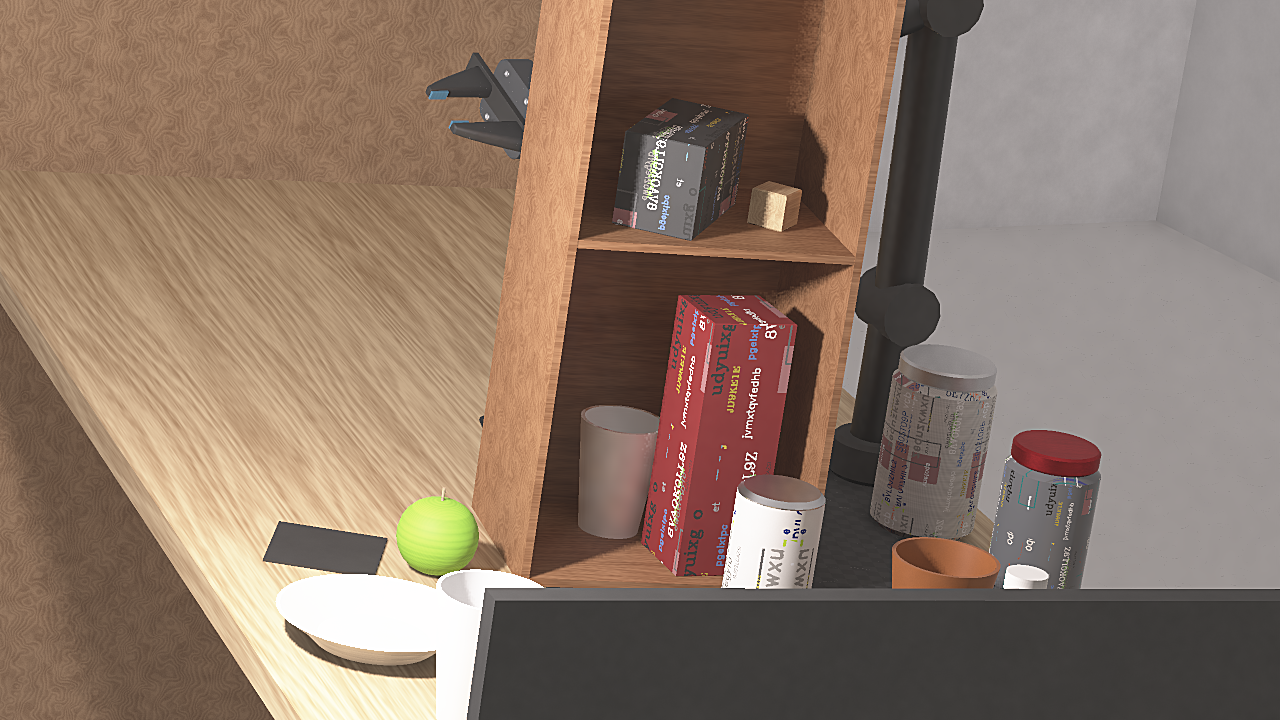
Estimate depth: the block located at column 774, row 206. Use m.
3.36 meters.
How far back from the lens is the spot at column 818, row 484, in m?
3.38 meters.
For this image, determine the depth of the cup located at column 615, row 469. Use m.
3.43 meters.
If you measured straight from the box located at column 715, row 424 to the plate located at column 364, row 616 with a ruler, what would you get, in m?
0.32 meters.
